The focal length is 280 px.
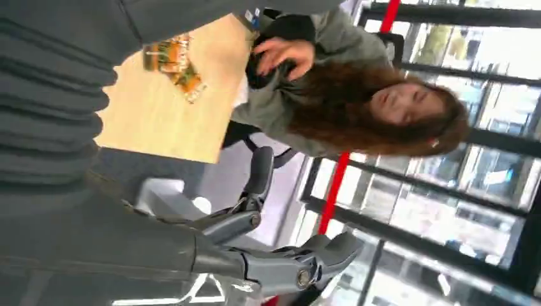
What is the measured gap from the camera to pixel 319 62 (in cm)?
73.6

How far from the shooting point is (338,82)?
725 millimetres

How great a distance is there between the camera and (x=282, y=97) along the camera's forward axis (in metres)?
0.789

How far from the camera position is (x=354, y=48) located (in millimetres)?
724

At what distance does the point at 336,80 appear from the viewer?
72.6cm

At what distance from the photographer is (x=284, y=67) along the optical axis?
29.66 inches

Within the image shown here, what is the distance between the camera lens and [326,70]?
2.403ft

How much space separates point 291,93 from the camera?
2.548ft

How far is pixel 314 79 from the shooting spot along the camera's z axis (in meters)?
0.746
